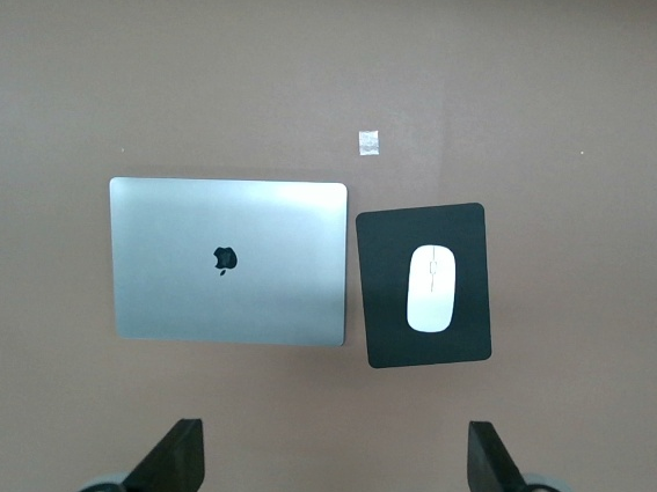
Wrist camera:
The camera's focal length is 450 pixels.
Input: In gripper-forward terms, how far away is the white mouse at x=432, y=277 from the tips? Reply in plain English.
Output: Depth-wise, along the approach, the white mouse at x=432, y=277 lies in front of the fingers by 419 millimeters.
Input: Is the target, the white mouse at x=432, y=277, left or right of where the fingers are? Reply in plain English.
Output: To grasp the white mouse at x=432, y=277, the jaws have to slide right.
